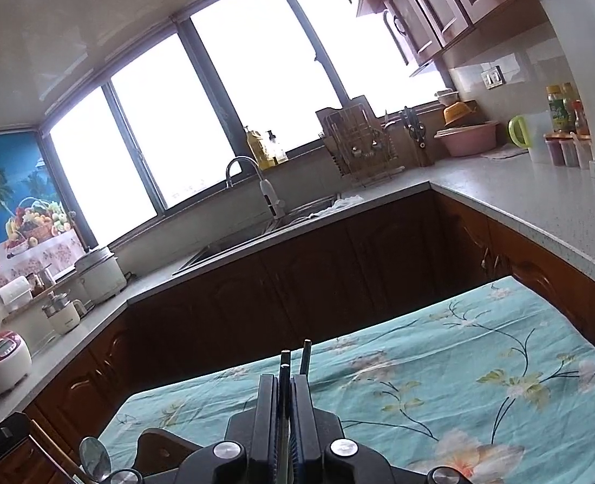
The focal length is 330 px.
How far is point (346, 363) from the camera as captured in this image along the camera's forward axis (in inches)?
15.81

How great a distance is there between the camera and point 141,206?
1929 mm

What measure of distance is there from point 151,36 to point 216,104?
0.675m

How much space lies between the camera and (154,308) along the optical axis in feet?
4.365

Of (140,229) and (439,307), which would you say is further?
(140,229)

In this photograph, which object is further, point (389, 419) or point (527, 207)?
point (527, 207)

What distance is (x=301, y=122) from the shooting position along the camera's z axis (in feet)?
5.683

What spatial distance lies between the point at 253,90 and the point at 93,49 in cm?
99.9

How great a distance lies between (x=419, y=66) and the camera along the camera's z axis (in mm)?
1262

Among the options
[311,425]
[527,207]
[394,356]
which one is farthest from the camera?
[527,207]

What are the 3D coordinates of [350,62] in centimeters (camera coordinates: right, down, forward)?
(29.6, -99.3, 162.7)

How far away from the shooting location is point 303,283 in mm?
1205

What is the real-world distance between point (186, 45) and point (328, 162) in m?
1.106

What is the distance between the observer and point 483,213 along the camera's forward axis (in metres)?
0.664

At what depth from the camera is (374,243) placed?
1138 millimetres

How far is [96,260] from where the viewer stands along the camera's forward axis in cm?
157.6

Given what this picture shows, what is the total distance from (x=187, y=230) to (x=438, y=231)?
52.52 inches

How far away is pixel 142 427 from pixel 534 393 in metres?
0.568

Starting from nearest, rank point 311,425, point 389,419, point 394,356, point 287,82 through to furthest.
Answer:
point 311,425 < point 389,419 < point 394,356 < point 287,82

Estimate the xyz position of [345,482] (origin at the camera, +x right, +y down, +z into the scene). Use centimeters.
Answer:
(1.2, 5.6, 6.3)

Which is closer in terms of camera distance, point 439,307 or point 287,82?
point 439,307

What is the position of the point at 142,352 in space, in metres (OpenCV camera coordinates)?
(-0.714, 0.490, 1.352)

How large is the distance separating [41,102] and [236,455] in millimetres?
2421
